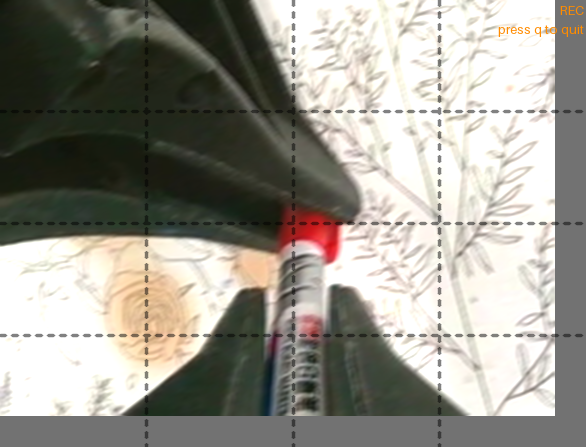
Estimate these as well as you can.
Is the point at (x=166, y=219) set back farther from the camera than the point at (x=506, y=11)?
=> no
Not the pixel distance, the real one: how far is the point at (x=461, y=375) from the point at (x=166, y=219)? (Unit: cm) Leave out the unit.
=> 9.0
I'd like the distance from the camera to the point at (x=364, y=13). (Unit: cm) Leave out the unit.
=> 21.1
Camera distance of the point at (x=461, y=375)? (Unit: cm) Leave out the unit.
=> 20.7
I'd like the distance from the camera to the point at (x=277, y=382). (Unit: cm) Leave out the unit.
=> 12.2
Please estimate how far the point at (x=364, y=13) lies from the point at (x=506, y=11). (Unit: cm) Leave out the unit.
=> 3.6
